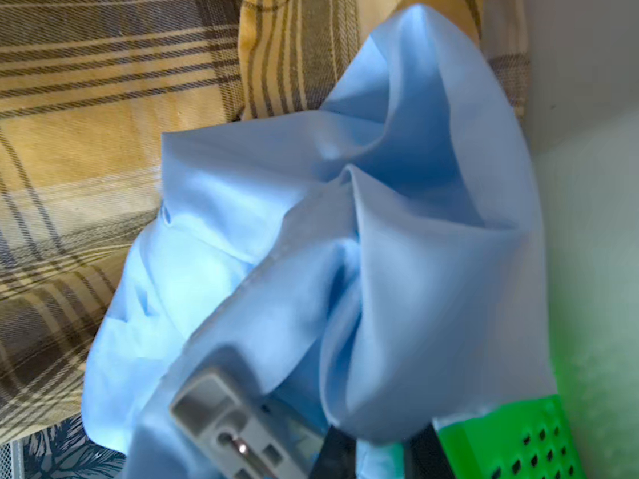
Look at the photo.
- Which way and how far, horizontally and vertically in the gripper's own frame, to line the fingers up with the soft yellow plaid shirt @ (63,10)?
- 15.0 centimetres to the left; 8.3 centimetres up
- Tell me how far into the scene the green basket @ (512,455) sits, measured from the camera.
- roughly 13.5 centimetres
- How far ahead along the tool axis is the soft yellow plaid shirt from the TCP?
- roughly 13.6 centimetres
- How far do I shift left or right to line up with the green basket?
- 4.7 centimetres to the right
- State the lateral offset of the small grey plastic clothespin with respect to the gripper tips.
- 3.2 centimetres to the left
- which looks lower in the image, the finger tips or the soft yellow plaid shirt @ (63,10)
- the finger tips
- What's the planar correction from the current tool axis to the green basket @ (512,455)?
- 4.7 centimetres to the right; 4.7 centimetres down
